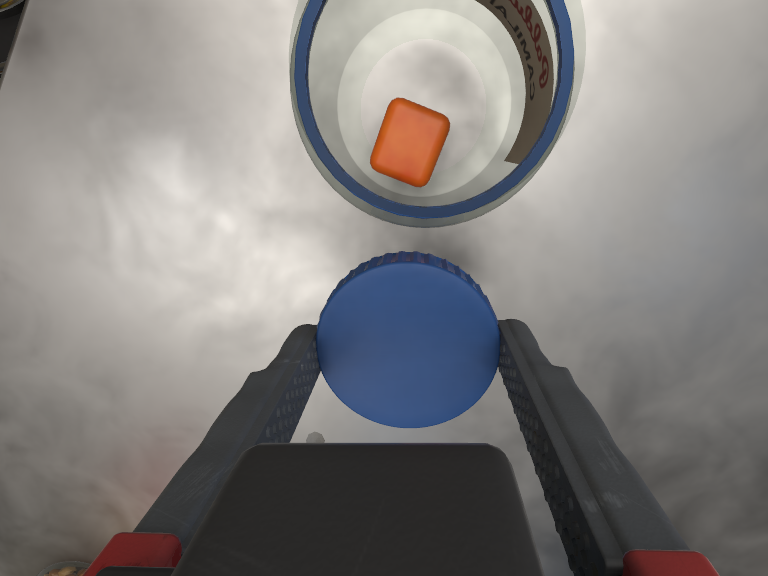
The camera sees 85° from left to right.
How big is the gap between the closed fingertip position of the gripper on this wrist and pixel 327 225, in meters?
0.086

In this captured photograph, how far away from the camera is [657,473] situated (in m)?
0.258

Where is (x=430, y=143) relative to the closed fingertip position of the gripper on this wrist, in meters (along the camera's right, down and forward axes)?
(0.010, -0.082, 0.010)

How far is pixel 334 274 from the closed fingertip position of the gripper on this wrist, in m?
0.078

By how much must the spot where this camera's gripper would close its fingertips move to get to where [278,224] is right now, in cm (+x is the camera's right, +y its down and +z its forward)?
(-6.5, -5.5, 5.6)

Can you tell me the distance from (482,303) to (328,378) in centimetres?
6.4

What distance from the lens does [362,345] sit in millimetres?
155

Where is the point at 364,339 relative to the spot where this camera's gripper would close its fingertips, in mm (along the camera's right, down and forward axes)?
(-17, -2, -13)

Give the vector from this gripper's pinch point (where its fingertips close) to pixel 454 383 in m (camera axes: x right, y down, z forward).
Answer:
(0.017, 0.014, -0.010)

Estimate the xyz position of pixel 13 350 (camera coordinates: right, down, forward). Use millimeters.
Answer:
(-229, 39, 261)

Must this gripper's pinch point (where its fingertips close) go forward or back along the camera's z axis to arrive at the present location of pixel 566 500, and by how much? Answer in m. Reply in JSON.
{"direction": "back", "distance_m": 0.084}

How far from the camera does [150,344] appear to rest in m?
0.253

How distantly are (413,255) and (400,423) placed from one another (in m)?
0.066

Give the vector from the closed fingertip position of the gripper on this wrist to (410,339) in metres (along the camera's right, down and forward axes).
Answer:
(0.000, -0.002, -0.015)

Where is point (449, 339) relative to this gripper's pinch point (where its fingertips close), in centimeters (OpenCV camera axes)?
(1.4, -0.3, -1.6)

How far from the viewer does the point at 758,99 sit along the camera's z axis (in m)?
0.189

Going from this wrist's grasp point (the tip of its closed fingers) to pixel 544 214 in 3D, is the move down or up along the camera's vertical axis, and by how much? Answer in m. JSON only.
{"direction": "up", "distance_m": 0.058}

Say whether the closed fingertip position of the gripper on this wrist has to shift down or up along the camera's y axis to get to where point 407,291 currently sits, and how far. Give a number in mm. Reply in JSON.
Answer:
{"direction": "up", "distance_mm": 20}

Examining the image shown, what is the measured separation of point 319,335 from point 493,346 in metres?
0.063

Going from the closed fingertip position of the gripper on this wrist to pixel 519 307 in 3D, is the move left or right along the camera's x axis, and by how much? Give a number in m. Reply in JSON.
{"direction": "right", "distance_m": 0.064}
